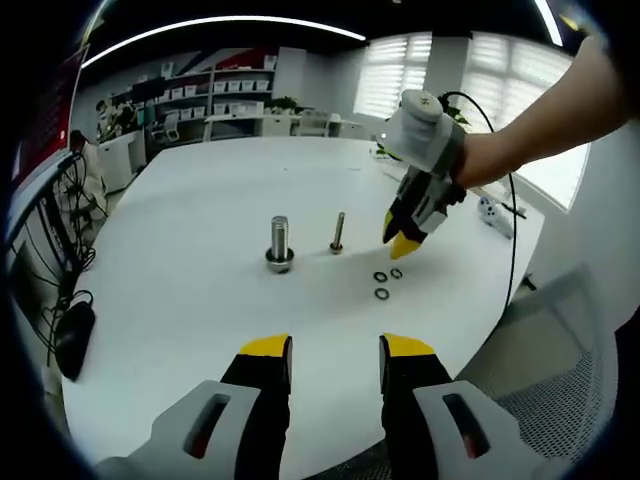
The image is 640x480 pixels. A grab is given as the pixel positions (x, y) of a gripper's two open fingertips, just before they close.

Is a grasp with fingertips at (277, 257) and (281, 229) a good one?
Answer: Yes

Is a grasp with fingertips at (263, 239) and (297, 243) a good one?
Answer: Yes

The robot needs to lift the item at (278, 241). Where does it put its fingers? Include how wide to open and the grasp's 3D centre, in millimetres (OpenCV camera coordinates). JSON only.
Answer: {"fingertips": [[262, 241], [296, 245]], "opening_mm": 41, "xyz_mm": [-60, 0, 240]}

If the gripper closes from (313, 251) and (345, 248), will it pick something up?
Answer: No

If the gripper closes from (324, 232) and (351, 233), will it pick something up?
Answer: Yes

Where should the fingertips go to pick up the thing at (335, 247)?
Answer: [[328, 233], [349, 234]]

